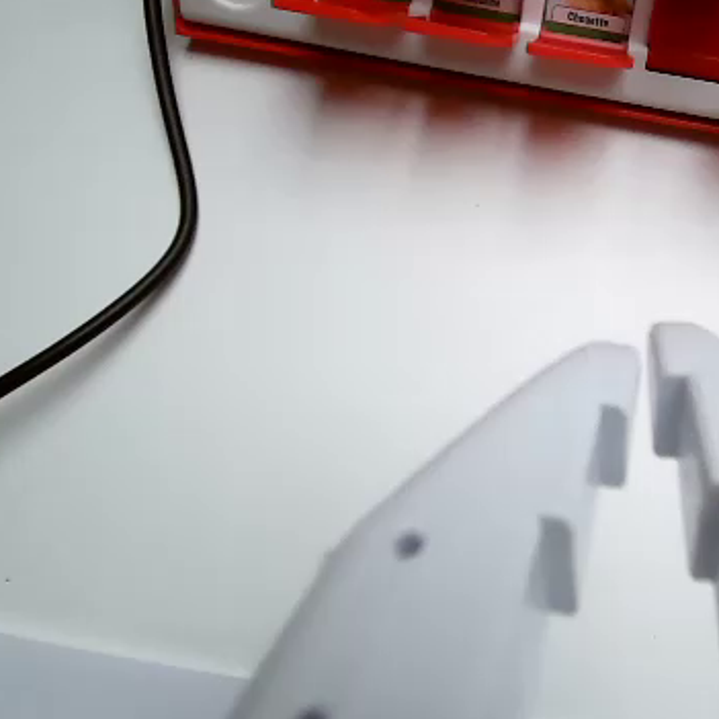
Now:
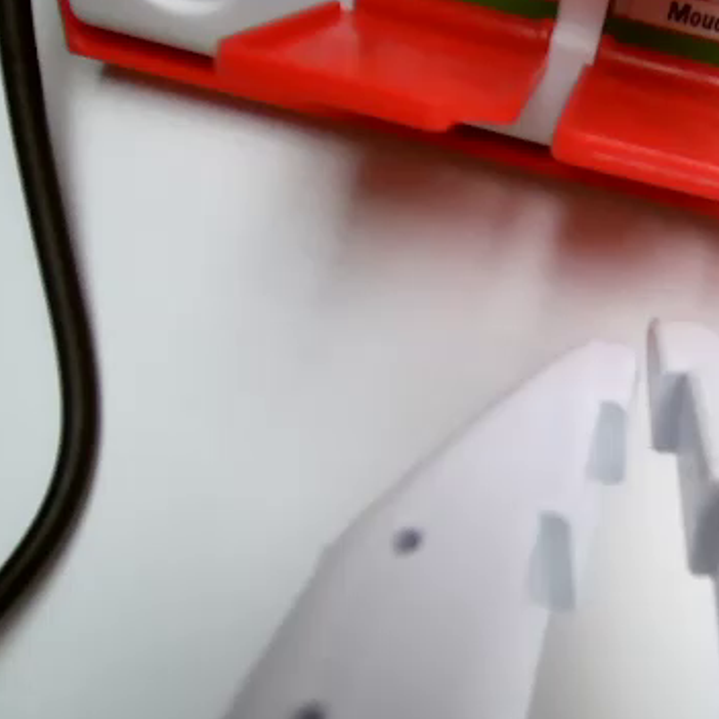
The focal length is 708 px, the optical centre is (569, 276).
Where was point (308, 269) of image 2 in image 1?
[298, 133]
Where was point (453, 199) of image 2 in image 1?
[371, 98]
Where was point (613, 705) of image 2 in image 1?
[460, 317]
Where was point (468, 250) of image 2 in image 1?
[380, 121]
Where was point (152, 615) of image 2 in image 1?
[228, 291]
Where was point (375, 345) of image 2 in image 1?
[335, 166]
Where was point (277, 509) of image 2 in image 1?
[289, 241]
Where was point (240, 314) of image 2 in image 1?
[265, 155]
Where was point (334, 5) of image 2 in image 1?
out of view
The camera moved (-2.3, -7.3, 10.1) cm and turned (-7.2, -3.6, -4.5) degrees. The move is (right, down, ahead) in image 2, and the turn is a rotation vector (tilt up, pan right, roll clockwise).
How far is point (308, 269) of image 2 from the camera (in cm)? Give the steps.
Match in image 1: (298, 133)
Lens distortion: small
Without the rotation = (298, 133) rotated by (7.2, 3.6, 4.5) degrees = (355, 22)
Shift in y = 22 - 269 = -247 px
Pixels from centre = 22 - 276 = -254 px
Depth = (focal length * move down - pixels from centre * move ahead) / shift = (708 * (-7.3) - (-254) * 10.1) / (-247) = (-5168.4 - (-2565.4)) / (-247) = -2603 / (-247) = 10.5 cm
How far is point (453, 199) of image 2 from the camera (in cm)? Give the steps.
Match in image 1: (371, 98)
Lens distortion: small
Without the rotation = (371, 98) rotated by (7.2, 3.6, 4.5) degrees = (429, -11)
Shift in y = -11 - 199 = -210 px
Pixels from centre = -11 - 276 = -287 px
Depth = (focal length * move down - pixels from centre * move ahead) / shift = (708 * (-7.3) - (-287) * 10.1) / (-210) = (-5168.4 - (-2898.7)) / (-210) = -2269.7 / (-210) = 10.8 cm
